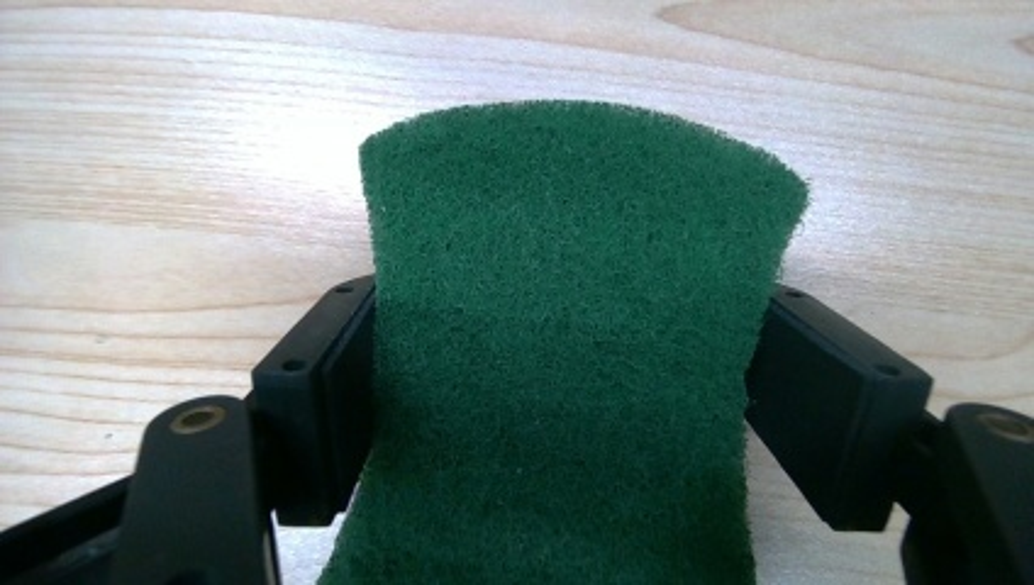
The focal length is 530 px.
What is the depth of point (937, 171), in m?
0.115
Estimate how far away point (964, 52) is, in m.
0.118
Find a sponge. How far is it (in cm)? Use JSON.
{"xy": [584, 225], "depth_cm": 7.7}
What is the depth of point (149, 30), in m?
0.127
